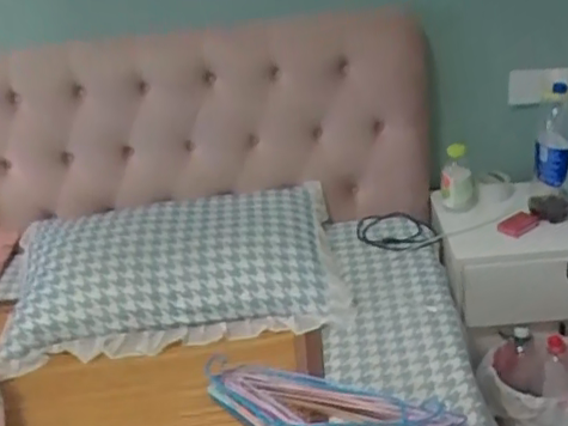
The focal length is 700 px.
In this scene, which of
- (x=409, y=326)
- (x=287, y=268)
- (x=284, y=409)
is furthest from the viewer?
(x=287, y=268)

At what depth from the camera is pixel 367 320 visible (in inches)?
57.51

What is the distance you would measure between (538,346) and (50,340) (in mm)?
1101

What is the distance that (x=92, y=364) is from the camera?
149.0 cm

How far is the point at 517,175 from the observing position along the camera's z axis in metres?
1.876

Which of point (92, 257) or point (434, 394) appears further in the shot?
point (92, 257)

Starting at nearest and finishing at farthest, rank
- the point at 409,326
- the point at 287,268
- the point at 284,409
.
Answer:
the point at 284,409, the point at 409,326, the point at 287,268

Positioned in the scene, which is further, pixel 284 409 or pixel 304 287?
pixel 304 287

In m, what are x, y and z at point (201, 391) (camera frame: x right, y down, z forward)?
(-0.159, 0.345, 1.362)

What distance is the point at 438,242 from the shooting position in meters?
1.688

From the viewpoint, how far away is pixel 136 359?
57.65 inches

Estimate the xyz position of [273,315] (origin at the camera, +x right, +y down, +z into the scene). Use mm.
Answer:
(-23, 219, 1508)

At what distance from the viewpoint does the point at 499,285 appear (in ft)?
5.239

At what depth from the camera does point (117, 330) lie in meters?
1.512

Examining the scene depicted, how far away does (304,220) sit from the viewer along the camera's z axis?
178.2 centimetres

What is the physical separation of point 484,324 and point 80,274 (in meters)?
0.936

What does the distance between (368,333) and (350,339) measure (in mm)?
39

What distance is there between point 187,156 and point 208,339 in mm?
694

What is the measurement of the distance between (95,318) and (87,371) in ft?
0.363

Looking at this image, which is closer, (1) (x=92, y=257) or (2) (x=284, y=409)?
(2) (x=284, y=409)

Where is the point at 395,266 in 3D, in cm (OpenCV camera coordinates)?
(25.9, 12.4, 162.6)

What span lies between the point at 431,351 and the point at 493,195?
0.598 m

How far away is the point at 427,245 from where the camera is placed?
5.600 feet
